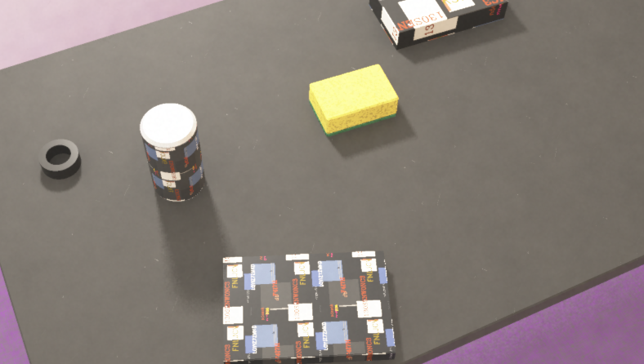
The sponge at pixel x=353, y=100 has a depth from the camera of 46.0 inches.
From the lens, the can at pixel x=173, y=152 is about 40.4 inches away.
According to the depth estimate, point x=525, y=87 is 48.7 inches from the camera.
